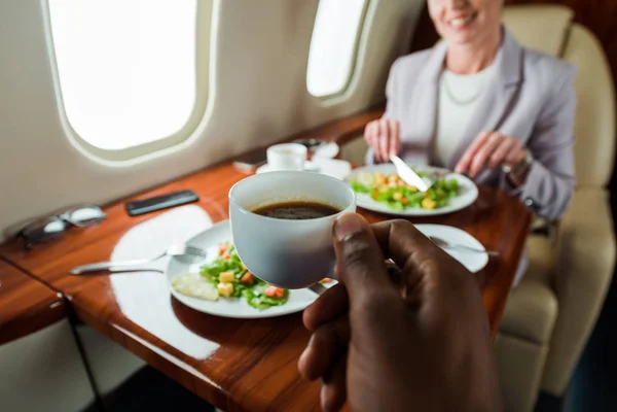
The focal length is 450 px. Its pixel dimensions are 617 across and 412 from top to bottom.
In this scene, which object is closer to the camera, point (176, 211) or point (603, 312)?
point (176, 211)

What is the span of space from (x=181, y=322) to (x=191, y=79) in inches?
31.1

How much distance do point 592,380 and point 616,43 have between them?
4.22 feet

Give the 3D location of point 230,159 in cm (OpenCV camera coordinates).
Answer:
(-23, -14, 134)

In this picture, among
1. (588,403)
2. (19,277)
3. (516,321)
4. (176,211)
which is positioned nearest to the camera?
(19,277)

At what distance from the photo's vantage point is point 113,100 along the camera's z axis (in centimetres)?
108

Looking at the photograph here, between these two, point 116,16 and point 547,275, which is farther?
point 547,275

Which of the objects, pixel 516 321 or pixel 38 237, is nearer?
pixel 38 237

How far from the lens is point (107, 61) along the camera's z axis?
1.03 m

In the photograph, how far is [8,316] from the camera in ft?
2.11

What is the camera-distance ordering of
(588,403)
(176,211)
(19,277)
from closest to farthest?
(19,277), (176,211), (588,403)

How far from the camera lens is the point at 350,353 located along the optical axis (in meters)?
0.37

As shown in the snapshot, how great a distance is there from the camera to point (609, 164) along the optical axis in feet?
5.11

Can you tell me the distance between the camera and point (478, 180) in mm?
1285

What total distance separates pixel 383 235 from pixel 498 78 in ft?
3.38

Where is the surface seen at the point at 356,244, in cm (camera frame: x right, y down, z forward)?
(4, 3, 38)

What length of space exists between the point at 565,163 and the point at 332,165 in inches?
25.2

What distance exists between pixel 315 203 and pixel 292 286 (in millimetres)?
92

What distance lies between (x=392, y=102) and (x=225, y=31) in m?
0.62

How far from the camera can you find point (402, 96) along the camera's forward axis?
147 centimetres

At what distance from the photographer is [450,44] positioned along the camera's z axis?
1.34 meters

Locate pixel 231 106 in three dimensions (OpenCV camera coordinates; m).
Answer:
(-0.22, -0.29, 1.30)

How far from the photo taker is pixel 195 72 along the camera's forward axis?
118cm
